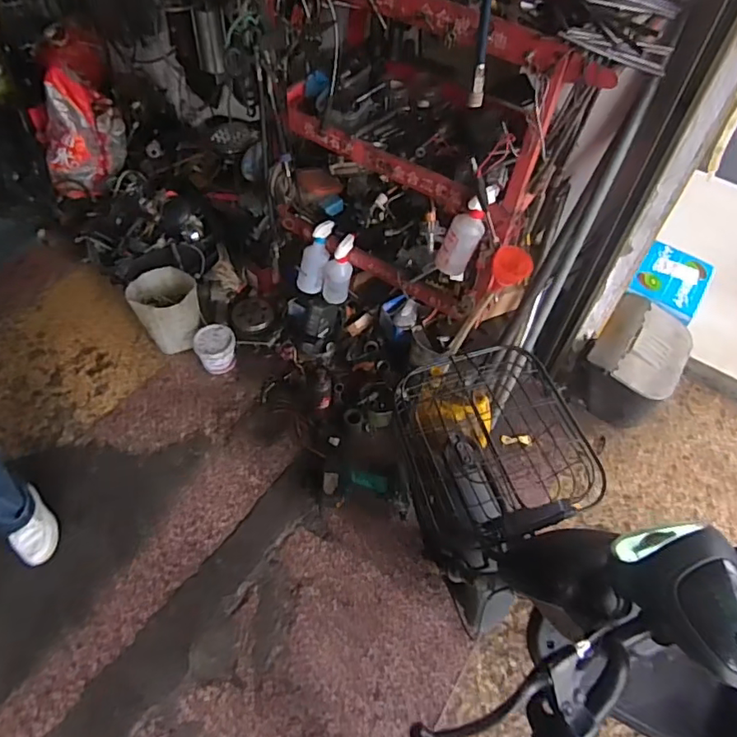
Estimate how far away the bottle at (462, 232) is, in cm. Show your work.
Edges: (489, 185), (444, 276)
Real span ≈ 21.7 cm
Span in pixels = √((489 - 444)² + (276 - 185)²) = 102 px
Focal length ≈ 550 px
Distance from the camera = focal length · real span / span in pixels = 550 · 21.7 / 102 = 117.0 cm
